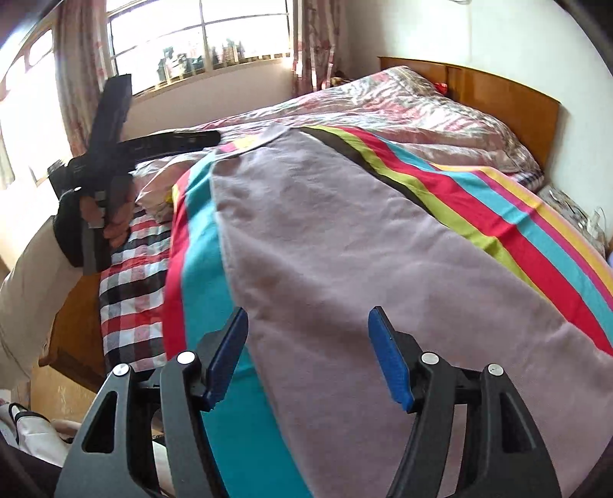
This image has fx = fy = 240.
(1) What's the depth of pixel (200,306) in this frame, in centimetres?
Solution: 19 cm.
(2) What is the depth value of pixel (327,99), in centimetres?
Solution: 120 cm.
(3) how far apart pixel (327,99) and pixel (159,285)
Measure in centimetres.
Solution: 134 cm.
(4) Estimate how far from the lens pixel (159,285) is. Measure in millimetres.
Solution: 435 mm.
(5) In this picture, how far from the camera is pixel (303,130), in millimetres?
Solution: 419 mm.
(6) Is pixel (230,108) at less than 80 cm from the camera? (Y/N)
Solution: N.
